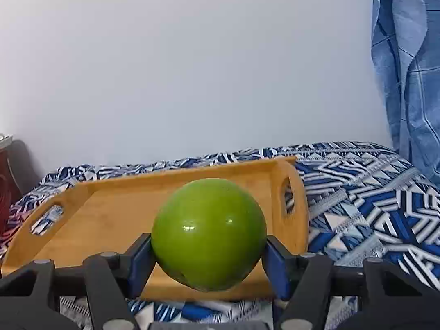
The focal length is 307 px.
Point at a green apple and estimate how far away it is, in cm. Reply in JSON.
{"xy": [209, 233], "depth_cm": 11.5}
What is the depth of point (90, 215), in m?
0.43
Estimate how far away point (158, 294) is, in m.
0.25
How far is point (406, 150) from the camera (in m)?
0.56
